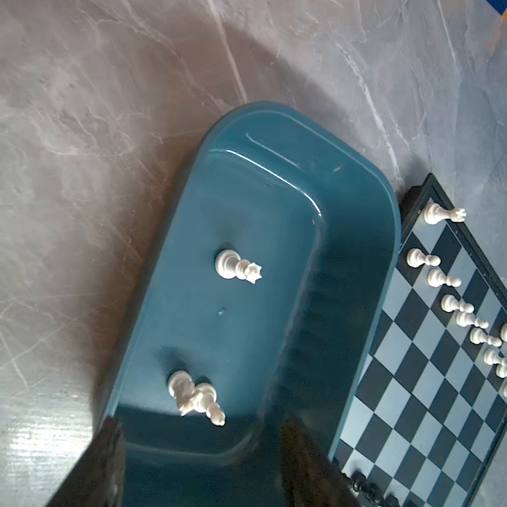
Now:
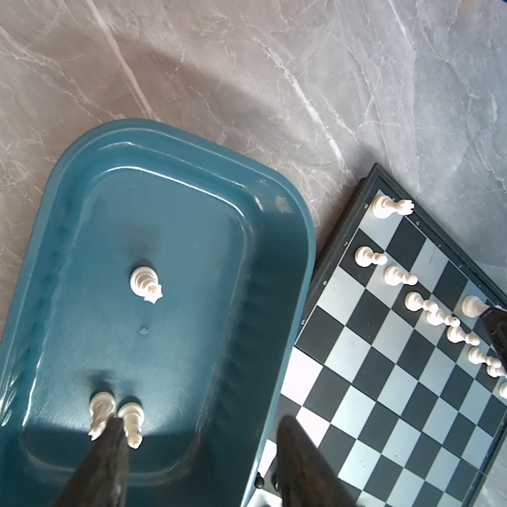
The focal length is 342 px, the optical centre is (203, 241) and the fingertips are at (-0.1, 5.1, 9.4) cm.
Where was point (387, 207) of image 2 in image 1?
[439, 214]
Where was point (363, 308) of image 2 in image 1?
[408, 306]
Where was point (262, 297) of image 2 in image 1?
[335, 288]
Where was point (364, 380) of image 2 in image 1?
[403, 374]
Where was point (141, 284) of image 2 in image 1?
[236, 265]
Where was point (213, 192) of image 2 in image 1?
[297, 184]
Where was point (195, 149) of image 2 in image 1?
[316, 139]
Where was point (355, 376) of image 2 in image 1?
[396, 369]
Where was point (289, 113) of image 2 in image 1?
[359, 119]
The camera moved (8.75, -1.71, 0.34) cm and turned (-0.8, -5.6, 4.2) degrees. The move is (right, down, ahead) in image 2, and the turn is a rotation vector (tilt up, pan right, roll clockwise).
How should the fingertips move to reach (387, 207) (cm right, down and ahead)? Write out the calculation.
Match in image 1: (439, 214)
Lens distortion: small
With the camera's turn undone = (439, 214) rotated by (0.8, 5.6, -4.2) degrees = (489, 187)
Shift in x = 489 − 387 = 102 px
Pixels from centre = 489 − 203 = 286 px
Depth = (focal length × move right − pixels from centre × move ahead) / shift = (342 × 8.75 − 286 × 0.34) / 102 = (2992.5 − 97.24) / 102 = 2895.26 / 102 = 28.4 cm
Right of the camera = (x − centre x) × depth / focal length = (387 − 203) × 28.4 / 342 = 15.3 cm
Down from the camera = (y − centre y) × depth / focal length = (207 − 241) × 28.4 / 342 = -2.8 cm
From the fingertips = (right, down, depth) − fingertips = (15.3, -2.8, 28.4) − (-0.1, 5.1, 9.4) = (15.4, -7.9, 19.0) cm
Between the fingers? no
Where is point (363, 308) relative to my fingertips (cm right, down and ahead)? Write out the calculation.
Match in image 1: (408, 306)
Lens distortion: small
With the camera's turn undone = (408, 306) rotated by (0.8, 5.6, -4.2) degrees = (460, 288)
Shift in x = 460 − 363 = 97 px
Pixels from centre = 460 − 203 = 257 px
Depth = (focal length × move right − pixels from centre × move ahead) / shift = (342 × 8.75 − 257 × 0.34) / 97 = (2992.5 − 87.38) / 97 = 2905.12 / 97 = 29.9 cm
Right of the camera ≈ 14.0 cm
Down from the camera ≈ 5.4 cm
From the fingertips = (right, down, depth) − fingertips = (14.0, 5.4, 29.9) − (-0.1, 5.1, 9.4) = (14.1, 0.3, 20.5) cm
Between the fingers? no
